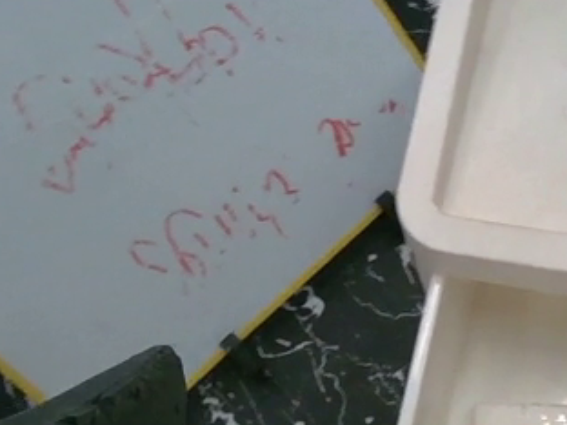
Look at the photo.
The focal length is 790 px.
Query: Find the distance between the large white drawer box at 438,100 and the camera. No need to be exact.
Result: around 32cm
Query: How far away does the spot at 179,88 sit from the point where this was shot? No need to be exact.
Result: around 53cm
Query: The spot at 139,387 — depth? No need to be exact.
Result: around 13cm
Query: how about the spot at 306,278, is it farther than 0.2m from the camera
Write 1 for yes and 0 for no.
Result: 1
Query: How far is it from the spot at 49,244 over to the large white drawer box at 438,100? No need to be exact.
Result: around 29cm
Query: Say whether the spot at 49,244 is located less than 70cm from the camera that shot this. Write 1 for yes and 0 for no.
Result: 1
